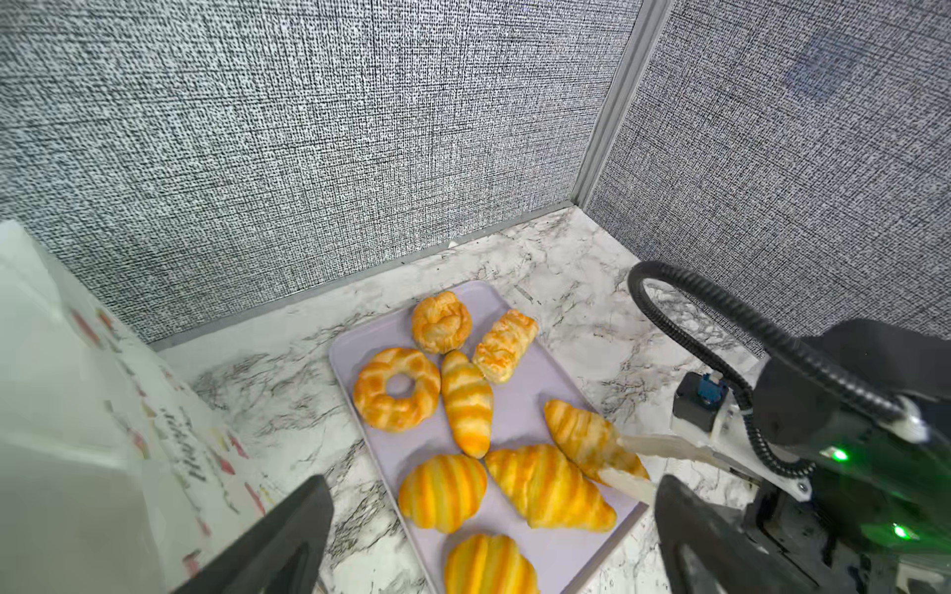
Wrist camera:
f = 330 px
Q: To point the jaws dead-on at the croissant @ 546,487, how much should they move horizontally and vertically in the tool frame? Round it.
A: 6 centimetres to the right and 23 centimetres down
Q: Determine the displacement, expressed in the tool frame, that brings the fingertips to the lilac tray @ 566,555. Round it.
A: 8 centimetres to the right, 29 centimetres down and 14 centimetres forward
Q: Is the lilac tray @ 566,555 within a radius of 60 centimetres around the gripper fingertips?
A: yes
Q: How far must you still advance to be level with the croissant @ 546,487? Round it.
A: approx. 17 centimetres
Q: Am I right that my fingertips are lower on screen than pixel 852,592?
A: no
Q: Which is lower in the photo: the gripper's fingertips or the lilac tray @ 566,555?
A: the lilac tray @ 566,555
